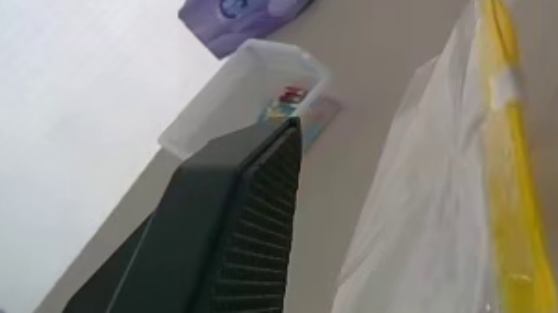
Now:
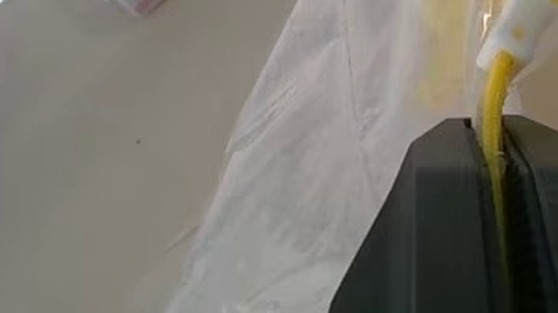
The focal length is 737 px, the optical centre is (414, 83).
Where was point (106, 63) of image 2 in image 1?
hidden
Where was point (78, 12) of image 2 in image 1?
hidden
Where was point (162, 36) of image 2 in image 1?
hidden
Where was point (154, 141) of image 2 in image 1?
out of view
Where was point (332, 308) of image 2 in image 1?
on the gripper
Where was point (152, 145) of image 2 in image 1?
out of view
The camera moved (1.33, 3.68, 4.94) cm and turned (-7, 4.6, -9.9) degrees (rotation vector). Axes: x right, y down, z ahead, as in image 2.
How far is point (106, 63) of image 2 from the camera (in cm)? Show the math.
Same point in image 1: hidden, so can't triangulate
Estimated depth ≈ 40.3 cm
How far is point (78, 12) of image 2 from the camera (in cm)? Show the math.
Same point in image 1: hidden, so can't triangulate
Estimated depth ≈ 48.1 cm
